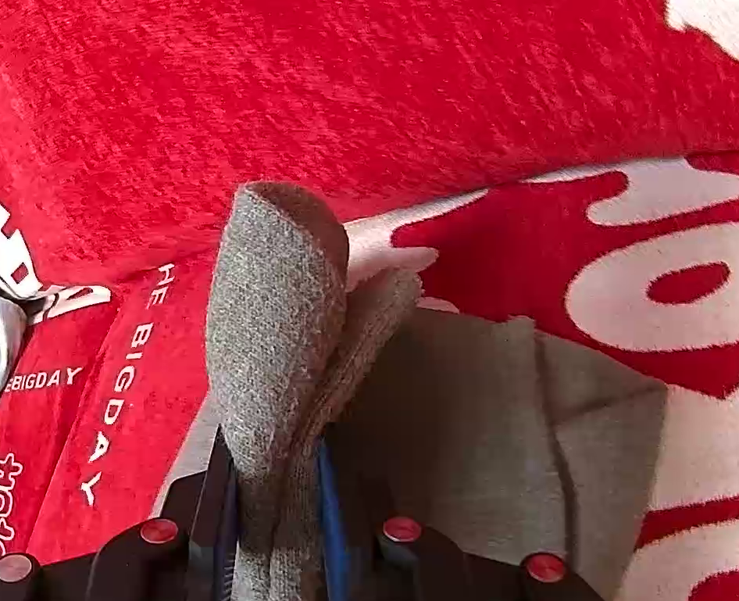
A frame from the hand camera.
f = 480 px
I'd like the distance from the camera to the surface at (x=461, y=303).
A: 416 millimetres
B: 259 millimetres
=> B
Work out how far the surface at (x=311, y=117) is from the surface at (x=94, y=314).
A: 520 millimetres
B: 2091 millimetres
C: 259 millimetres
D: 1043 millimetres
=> A
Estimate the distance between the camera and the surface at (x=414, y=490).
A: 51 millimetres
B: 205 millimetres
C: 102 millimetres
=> B
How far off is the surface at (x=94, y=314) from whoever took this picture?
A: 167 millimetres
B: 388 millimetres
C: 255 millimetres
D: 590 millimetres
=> D
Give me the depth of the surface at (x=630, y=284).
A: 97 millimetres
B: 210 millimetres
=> B
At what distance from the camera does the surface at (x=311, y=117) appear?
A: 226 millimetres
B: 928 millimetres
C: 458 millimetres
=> A
